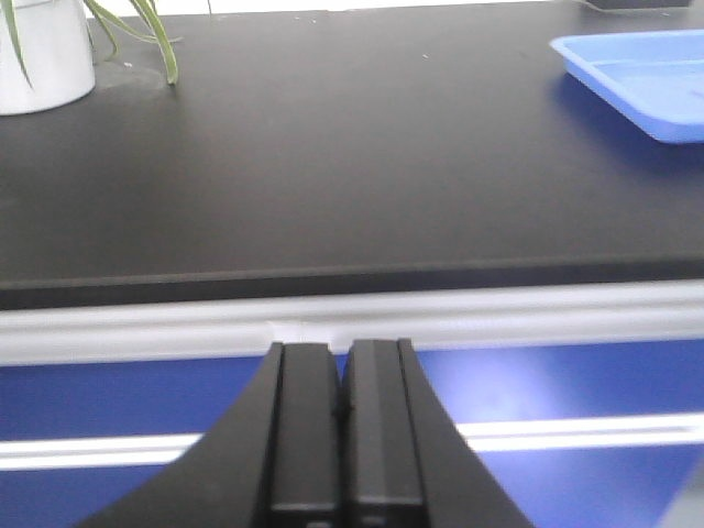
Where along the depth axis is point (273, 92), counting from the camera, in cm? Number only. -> 62
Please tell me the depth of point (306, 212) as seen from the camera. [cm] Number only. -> 41
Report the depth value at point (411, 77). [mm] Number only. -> 644
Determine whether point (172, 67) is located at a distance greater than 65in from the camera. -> No.
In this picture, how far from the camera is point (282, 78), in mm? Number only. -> 661
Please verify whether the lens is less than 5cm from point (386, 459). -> No.
